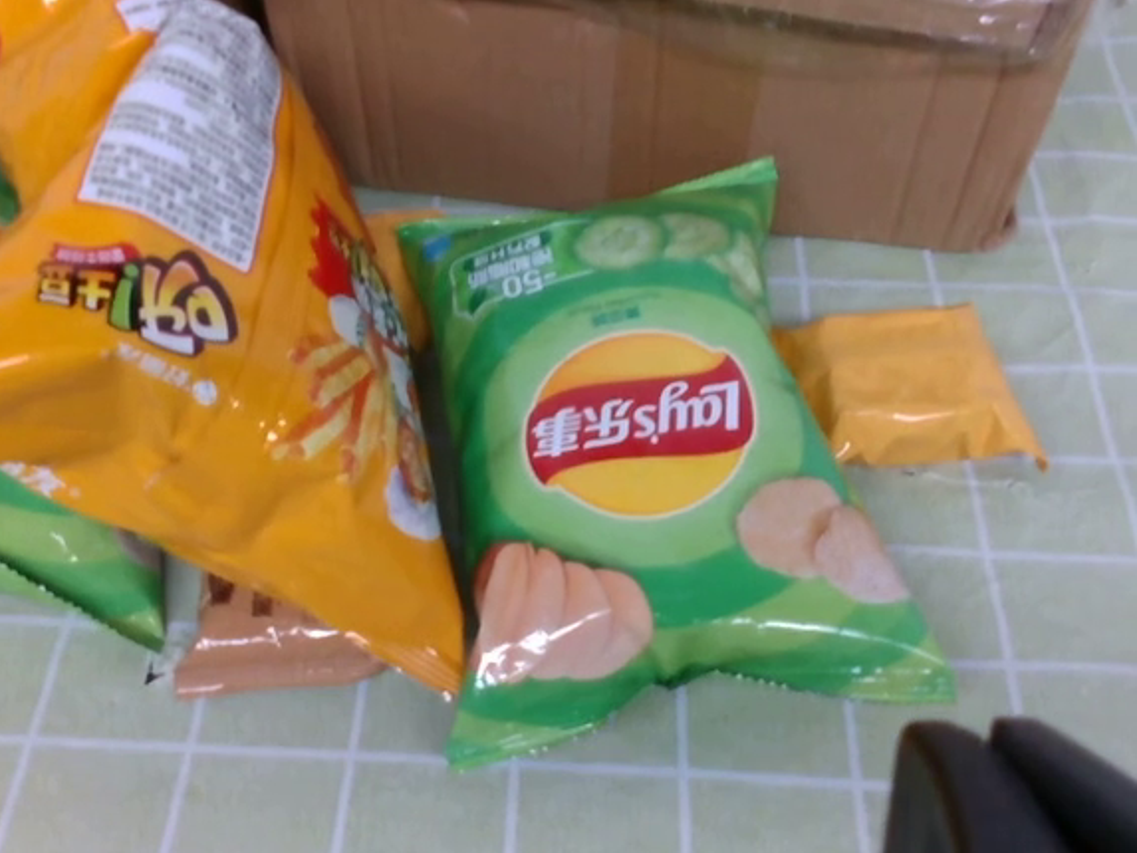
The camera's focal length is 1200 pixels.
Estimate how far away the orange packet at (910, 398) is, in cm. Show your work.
Real size ≈ 5.3 cm
Edge pixels: (902, 312), (916, 462)
Size in the image = sqrt((916 - 902)^2 + (462 - 312)^2) = 151 px
Depth = focal length * real size / size in the image = 1200 * 5.3 / 151 = 42.1 cm
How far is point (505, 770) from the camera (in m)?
0.35
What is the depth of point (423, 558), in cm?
32.6
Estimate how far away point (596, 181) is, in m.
0.47
